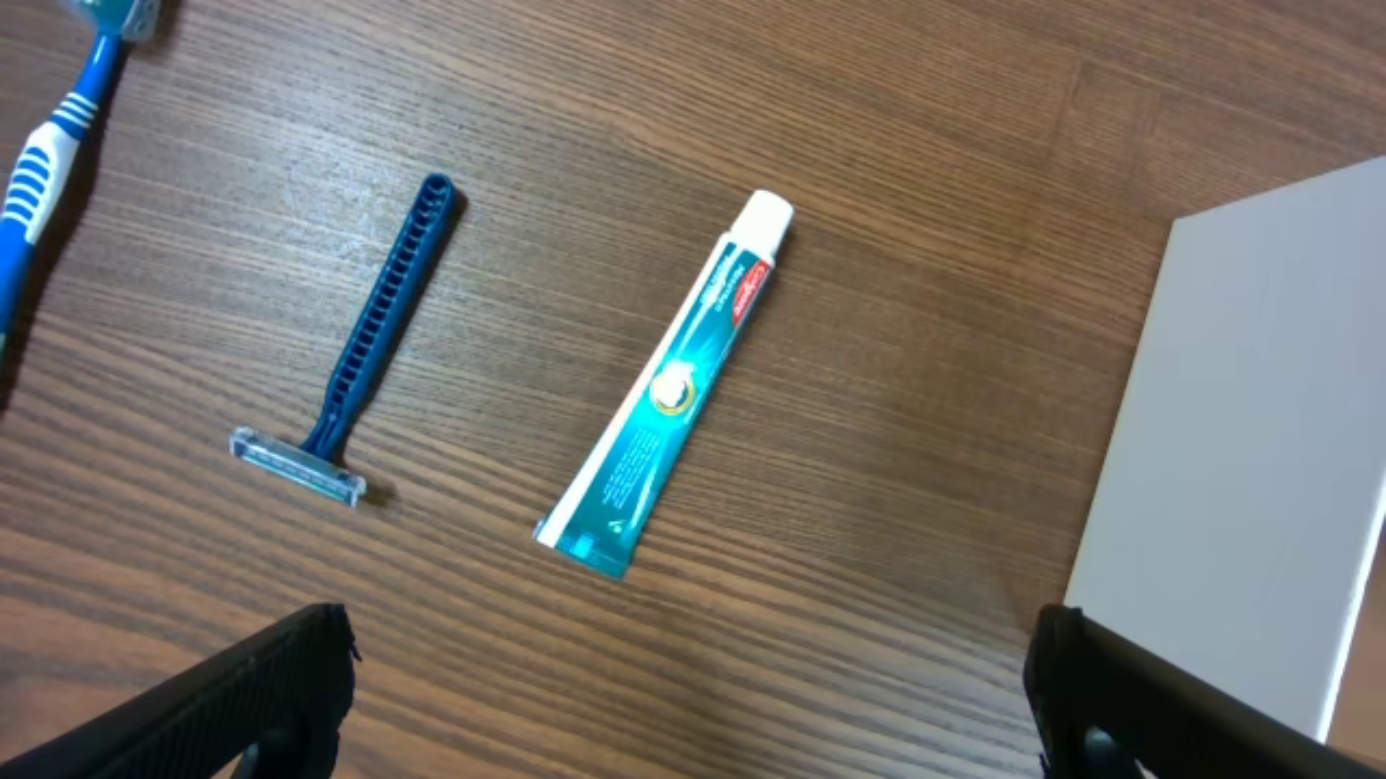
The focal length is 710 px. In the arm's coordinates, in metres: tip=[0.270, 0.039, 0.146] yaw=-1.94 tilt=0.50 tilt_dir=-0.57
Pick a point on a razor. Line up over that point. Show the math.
Razor: pixel (306, 464)
Where the gripper would land: (643, 501)
Offset right in the image: about -0.108 m
Offset up in the image: about 0.013 m
Image right, in the arm's axes = (cos(yaw), sin(yaw)) = (cos(-1.94), sin(-1.94)) = (-0.361, -0.933)
Image up, in the arm's axes = (-sin(yaw), cos(yaw)) = (0.933, -0.361)
Move = offset right * image right + offset up * image up = -0.108 * (-0.361, -0.933) + 0.013 * (0.933, -0.361) = (0.051, 0.096) m
Goal = tip + move = (0.270, 0.039) + (0.051, 0.096) = (0.321, 0.135) m
Length of the move = sqrt(0.051^2 + 0.096^2) = 0.109 m
Lined up before the move (within 0.02 m)? 0.109 >= 0.02, so no
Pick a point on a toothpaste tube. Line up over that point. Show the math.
Toothpaste tube: pixel (590, 529)
Where the gripper would land: (643, 501)
Offset right in the image: about -0.018 m
Offset up in the image: about -0.010 m
Image right, in the arm's axes = (cos(yaw), sin(yaw)) = (cos(-1.94), sin(-1.94)) = (-0.361, -0.933)
Image up, in the arm's axes = (-sin(yaw), cos(yaw)) = (0.933, -0.361)
Move = offset right * image right + offset up * image up = -0.018 * (-0.361, -0.933) + (-0.010) * (0.933, -0.361) = (-0.003, 0.020) m
Goal = tip + move = (0.270, 0.039) + (-0.003, 0.020) = (0.267, 0.059) m
Length of the move = sqrt((-0.003)^2 + 0.020^2) = 0.02022 m
Lined up before the move (within 0.02 m)? 0.02022 >= 0.02, so no
